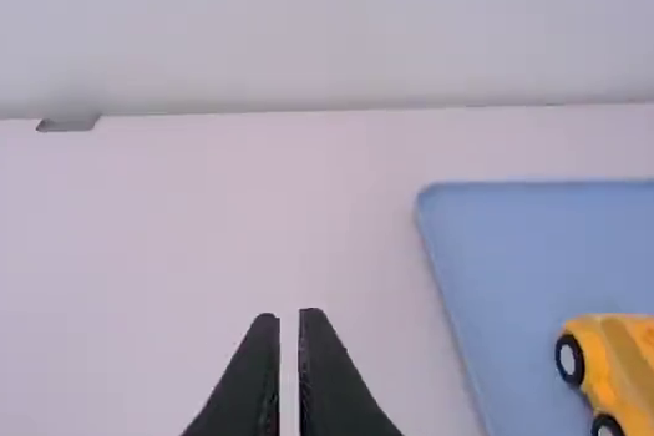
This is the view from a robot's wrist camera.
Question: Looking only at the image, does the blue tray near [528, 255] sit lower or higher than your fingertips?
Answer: higher

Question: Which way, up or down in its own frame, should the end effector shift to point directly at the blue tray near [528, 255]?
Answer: down

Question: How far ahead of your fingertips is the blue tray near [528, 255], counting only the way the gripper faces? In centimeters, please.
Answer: 24.0

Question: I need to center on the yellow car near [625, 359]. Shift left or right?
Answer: right

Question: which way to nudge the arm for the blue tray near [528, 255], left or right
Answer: right

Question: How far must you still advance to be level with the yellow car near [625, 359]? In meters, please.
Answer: 0.112

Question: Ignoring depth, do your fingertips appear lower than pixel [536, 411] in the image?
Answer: no

